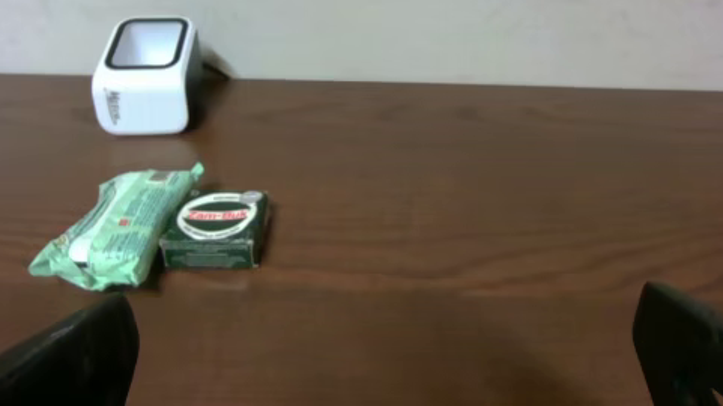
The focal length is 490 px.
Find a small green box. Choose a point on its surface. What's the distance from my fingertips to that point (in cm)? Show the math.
Where the fingertips would meet: pixel (376, 336), depth ~ 9.5 cm
Small green box: pixel (212, 239), depth ~ 32.2 cm
Ahead = object depth - fingertip depth = 32.2 - 9.5 = 22.7 cm
Right of the fingertips ~ -10.9 cm
Down from the fingertips ~ 2.0 cm
Total distance = sqrt(ahead**2 + right**2 + down**2) = sqrt(22.7**2 + (-10.9)**2 + 2.0**2) = 25.3 cm
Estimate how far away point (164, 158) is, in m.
0.453
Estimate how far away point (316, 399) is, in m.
0.252
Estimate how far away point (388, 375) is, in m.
0.264
